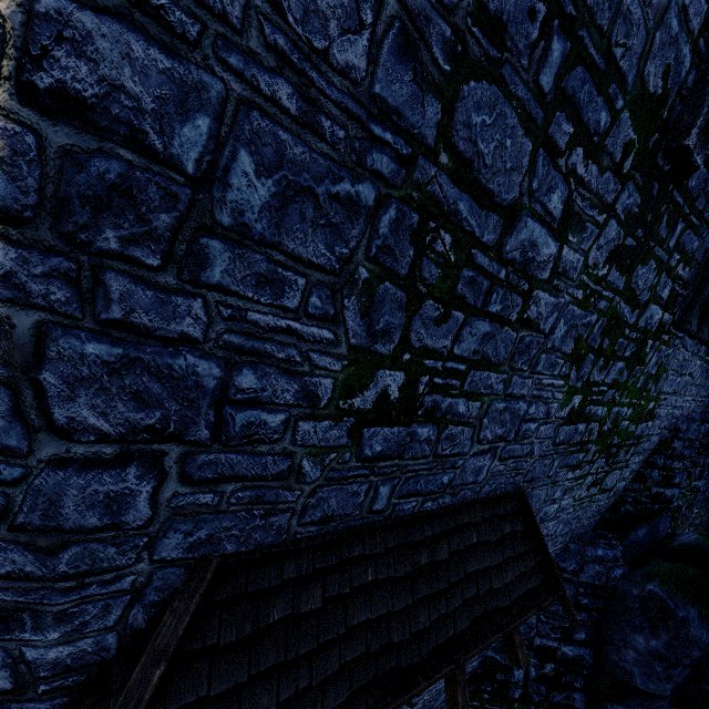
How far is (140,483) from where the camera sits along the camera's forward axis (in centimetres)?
198

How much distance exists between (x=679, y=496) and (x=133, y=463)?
13508mm

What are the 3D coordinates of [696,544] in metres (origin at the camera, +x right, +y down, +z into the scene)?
(8.05, 4.48, 8.35)

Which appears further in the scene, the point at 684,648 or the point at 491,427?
the point at 684,648

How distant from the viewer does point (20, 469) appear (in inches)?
67.7

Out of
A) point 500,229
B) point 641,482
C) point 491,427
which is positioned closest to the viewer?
point 500,229

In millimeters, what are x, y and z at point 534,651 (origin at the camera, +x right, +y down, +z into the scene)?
(3836, 6339, 7555)

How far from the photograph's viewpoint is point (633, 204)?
3688 mm

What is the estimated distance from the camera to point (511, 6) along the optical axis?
2.08 meters

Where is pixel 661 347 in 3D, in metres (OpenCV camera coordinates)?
(5.17, -0.12, 5.96)

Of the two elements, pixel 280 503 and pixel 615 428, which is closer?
pixel 280 503

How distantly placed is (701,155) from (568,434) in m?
3.64

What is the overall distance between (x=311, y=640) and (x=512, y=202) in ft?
12.3

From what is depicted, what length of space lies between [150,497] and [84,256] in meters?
1.36

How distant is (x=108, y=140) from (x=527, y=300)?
10.7 ft

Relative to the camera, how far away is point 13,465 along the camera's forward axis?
171 centimetres

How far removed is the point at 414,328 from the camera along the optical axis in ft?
8.77

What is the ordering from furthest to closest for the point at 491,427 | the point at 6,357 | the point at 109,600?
the point at 491,427 > the point at 109,600 > the point at 6,357

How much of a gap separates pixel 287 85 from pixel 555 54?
200cm

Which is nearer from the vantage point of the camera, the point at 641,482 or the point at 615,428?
the point at 615,428

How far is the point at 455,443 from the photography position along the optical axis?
11.9 ft

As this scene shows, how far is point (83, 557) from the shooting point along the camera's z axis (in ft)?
6.46

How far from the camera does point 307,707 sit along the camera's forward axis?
106 inches
